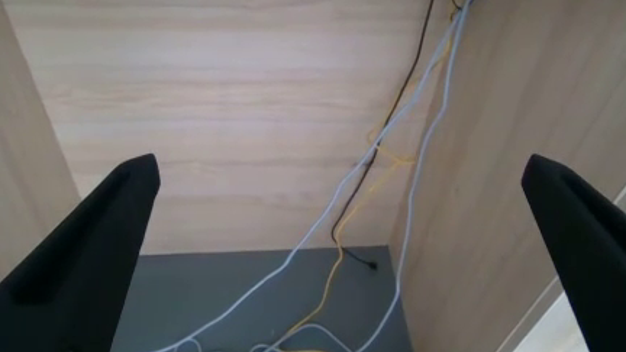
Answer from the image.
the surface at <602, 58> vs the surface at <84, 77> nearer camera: surface at <602, 58>
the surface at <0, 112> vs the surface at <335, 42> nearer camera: surface at <0, 112>
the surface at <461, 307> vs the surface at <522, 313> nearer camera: surface at <522, 313>
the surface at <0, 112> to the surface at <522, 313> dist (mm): 850
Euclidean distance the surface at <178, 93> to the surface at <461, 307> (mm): 664
